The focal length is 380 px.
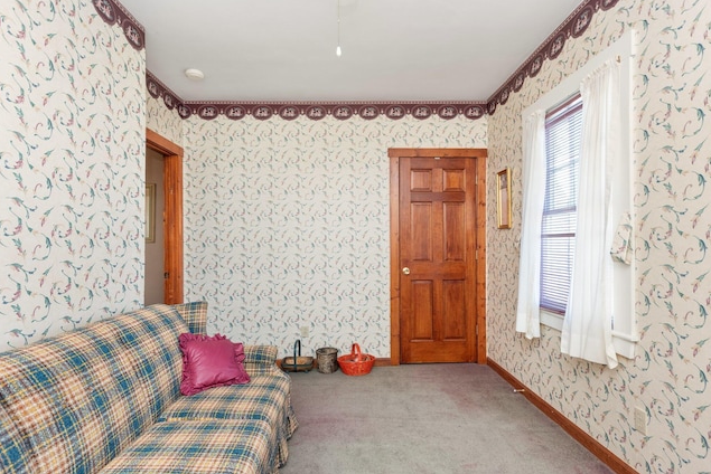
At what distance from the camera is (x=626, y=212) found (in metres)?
1.93

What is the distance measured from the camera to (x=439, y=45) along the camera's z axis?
8.97 ft

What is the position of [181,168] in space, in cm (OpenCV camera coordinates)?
(-174, -69, 379)

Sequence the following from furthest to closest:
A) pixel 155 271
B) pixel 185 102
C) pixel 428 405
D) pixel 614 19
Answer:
1. pixel 155 271
2. pixel 185 102
3. pixel 428 405
4. pixel 614 19

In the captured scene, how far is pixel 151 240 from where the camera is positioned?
4.63 m

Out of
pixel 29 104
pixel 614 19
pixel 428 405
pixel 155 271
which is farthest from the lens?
pixel 155 271

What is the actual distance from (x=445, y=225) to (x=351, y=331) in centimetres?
146

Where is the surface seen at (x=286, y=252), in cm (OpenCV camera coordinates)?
(-71, 15, 385)

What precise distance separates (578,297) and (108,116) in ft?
9.35

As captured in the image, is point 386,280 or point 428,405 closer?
point 428,405

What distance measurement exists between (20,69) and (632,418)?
3271 mm

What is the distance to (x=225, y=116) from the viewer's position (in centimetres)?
385

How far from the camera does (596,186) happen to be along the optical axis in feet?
6.76

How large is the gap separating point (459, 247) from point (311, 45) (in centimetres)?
237

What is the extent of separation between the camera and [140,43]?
248cm

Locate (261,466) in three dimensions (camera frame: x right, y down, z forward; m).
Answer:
(-0.38, 0.93, 1.53)

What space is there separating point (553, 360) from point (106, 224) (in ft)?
9.79

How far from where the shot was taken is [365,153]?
12.7 feet

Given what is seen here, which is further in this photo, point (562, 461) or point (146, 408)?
point (562, 461)

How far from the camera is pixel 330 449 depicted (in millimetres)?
2271

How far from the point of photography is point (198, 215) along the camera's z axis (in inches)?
151

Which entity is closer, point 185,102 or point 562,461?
point 562,461

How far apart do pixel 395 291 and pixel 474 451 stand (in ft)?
5.87
